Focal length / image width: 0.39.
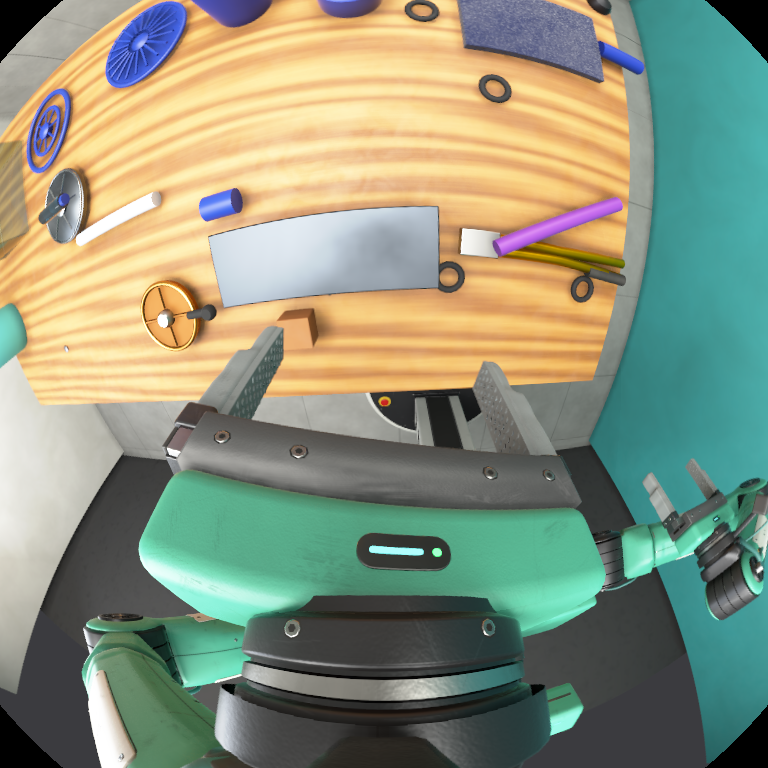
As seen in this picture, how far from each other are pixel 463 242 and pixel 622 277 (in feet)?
1.119

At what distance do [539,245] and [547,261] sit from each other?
33 millimetres

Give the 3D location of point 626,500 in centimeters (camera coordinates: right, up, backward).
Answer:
(144.8, -69.5, -129.7)

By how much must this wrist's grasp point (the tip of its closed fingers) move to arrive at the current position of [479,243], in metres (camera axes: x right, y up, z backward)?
(0.150, 0.207, -0.258)

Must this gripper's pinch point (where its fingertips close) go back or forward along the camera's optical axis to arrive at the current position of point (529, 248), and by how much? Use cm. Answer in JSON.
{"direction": "forward", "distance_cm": 26.0}

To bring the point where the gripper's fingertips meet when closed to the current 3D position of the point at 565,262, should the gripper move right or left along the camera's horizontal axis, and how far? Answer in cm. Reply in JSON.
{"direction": "right", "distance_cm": 31.6}

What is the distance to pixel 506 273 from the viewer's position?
1.535 ft

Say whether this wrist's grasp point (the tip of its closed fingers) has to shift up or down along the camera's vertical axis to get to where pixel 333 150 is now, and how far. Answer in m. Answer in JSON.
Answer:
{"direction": "up", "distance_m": 0.340}

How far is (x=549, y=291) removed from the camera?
48.2cm

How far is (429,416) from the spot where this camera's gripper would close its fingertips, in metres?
0.947

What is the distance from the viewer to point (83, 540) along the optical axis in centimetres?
116.5

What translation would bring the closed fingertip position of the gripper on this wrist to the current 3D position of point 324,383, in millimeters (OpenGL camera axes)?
(-118, -13, -430)

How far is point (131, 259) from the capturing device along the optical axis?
1.391 feet

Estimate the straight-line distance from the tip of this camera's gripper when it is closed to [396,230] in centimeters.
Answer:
21.2

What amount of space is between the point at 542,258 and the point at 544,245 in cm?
2.3

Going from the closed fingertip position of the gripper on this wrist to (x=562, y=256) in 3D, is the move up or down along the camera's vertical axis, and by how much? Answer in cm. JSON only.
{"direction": "up", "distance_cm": 20.7}

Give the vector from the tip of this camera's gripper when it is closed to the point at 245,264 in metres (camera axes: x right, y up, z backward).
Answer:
(-0.169, 0.132, -0.158)

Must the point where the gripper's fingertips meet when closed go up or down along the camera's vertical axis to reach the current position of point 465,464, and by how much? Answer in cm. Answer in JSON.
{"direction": "down", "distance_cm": 3.6}

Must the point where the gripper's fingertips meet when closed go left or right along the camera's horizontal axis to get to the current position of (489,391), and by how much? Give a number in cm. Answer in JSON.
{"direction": "right", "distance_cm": 5.5}

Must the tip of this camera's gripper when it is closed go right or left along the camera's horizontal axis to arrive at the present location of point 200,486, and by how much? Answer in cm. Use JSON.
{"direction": "left", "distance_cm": 4.0}
